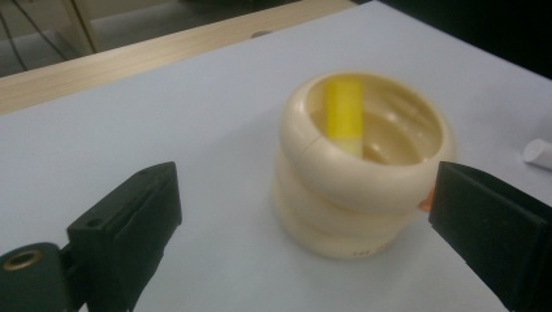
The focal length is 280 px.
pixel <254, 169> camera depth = 248 millimetres
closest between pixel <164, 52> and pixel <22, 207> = pixel <22, 207>
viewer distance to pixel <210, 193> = 228 millimetres
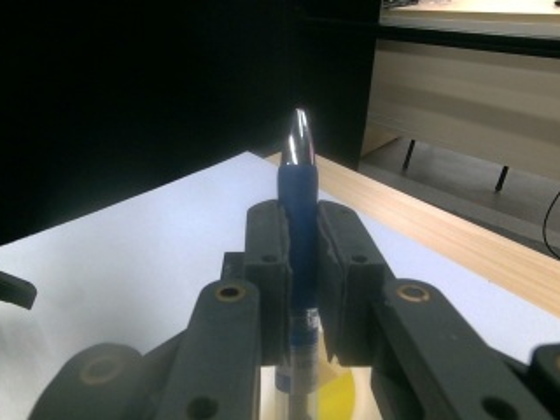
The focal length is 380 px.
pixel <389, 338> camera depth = 63 millimetres
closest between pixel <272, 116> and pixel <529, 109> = pixel <272, 116>
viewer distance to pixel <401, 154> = 1998 millimetres
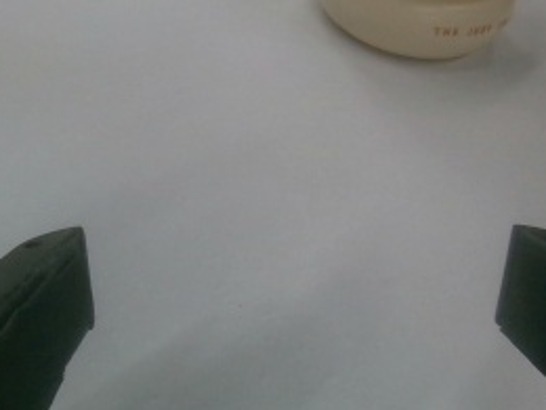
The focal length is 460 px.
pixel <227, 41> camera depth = 229 millimetres
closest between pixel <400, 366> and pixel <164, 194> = pixel <400, 366>
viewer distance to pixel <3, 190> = 156 millimetres
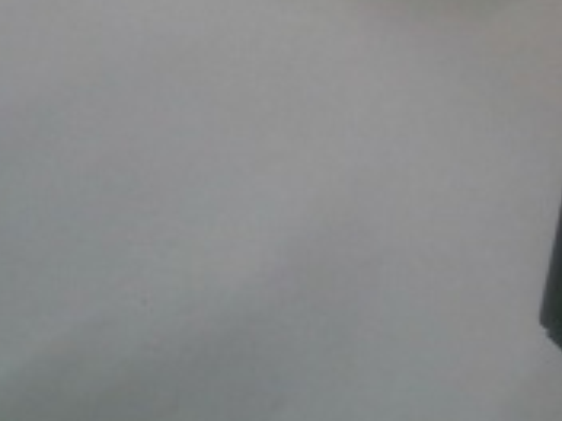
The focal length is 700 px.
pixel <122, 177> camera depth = 158 millimetres
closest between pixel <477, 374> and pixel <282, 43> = pixel <477, 374>
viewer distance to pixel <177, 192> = 159 millimetres
